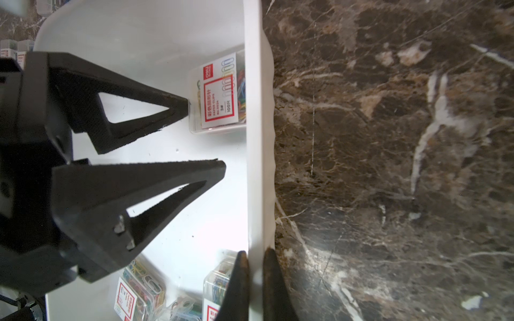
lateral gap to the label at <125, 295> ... 155 millimeters to the left.
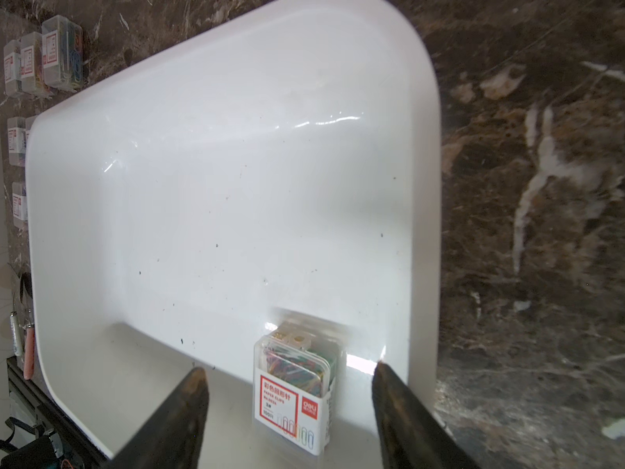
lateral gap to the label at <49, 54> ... 294 millimeters to the left.
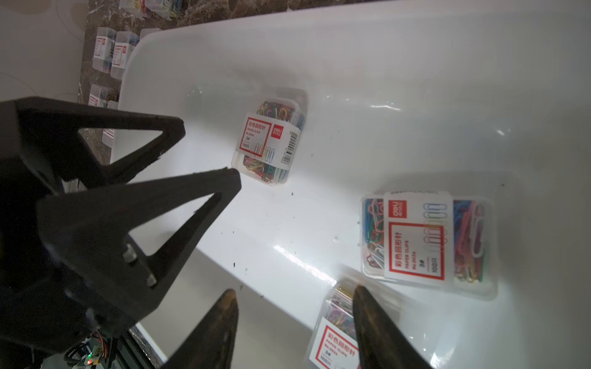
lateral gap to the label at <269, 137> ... 22 millimeters to the left.
